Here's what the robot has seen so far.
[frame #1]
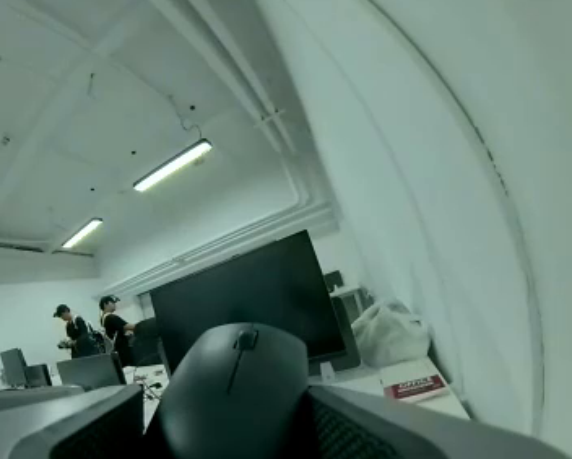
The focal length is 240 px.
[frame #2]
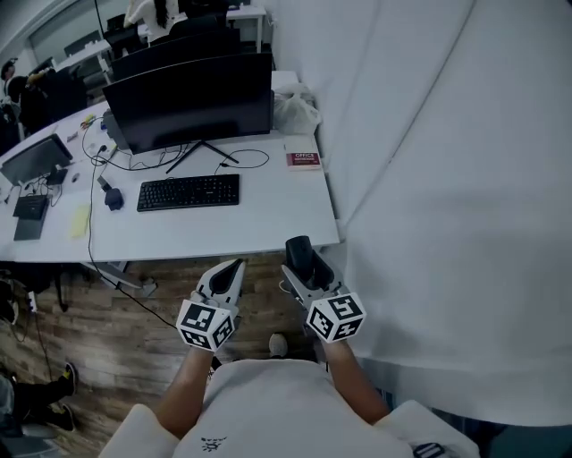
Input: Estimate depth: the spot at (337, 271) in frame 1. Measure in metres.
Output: 3.37 m
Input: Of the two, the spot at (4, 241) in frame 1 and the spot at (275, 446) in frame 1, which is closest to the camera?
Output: the spot at (275, 446) in frame 1
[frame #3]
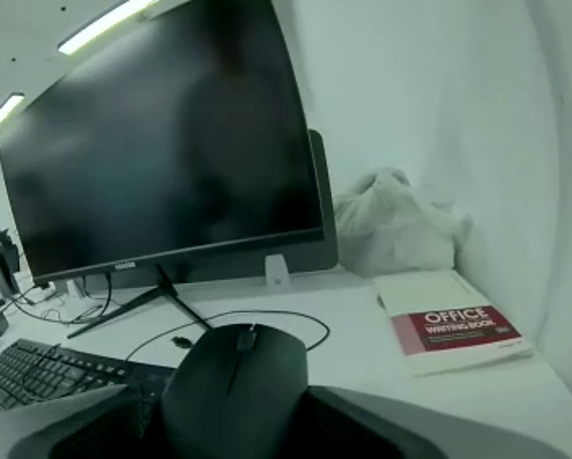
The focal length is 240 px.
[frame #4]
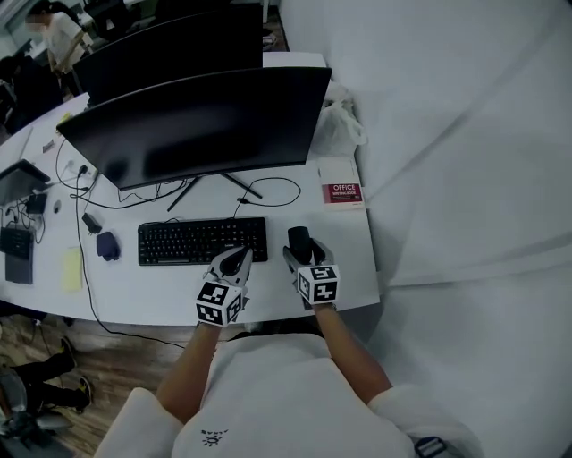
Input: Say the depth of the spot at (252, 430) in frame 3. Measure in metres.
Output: 0.07 m
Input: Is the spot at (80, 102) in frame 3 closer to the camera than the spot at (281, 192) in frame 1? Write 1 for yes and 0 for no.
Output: 1
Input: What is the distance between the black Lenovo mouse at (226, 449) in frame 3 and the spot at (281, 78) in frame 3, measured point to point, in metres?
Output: 0.33 m
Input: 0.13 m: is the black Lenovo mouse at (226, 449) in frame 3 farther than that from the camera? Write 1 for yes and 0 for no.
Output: 0
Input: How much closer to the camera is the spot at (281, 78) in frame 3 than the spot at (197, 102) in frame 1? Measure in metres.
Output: 2.22 m
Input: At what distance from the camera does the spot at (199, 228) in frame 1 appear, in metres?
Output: 3.53 m
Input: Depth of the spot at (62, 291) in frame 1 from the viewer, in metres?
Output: 3.28 m
